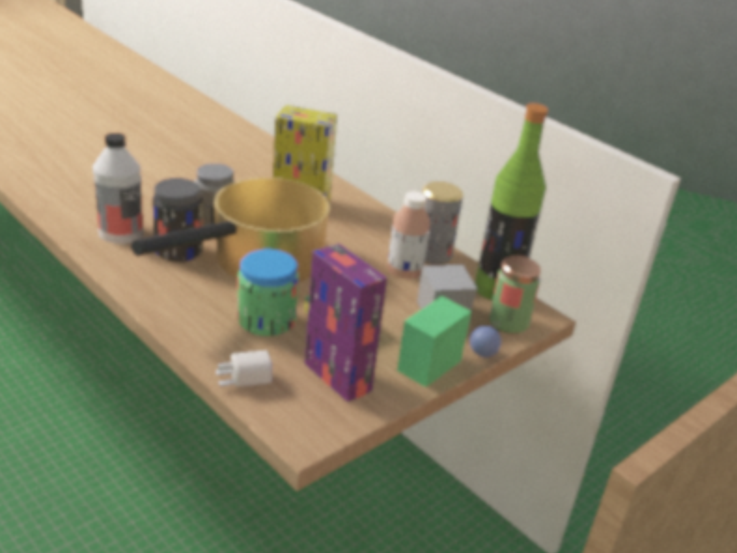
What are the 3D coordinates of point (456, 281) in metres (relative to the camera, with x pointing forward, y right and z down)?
(1.224, 0.126, 0.007)

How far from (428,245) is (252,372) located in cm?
41.4

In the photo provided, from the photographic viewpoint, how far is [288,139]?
4.668ft

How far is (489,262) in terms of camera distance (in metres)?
1.278

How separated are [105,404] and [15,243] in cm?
76.7

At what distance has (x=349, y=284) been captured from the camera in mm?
995

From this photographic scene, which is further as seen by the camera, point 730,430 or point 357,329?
point 357,329

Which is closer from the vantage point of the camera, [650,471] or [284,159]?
[650,471]

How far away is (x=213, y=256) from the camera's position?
133.1 cm

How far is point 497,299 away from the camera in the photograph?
3.998 ft

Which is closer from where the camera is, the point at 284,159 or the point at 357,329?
the point at 357,329

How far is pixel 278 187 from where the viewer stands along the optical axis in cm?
137.4

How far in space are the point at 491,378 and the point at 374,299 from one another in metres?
0.263

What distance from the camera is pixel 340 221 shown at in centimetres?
146.8

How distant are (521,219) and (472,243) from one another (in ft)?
1.285

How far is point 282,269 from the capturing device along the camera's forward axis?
114.0cm

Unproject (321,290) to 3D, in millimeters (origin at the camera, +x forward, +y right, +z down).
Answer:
(1045, -57, 17)
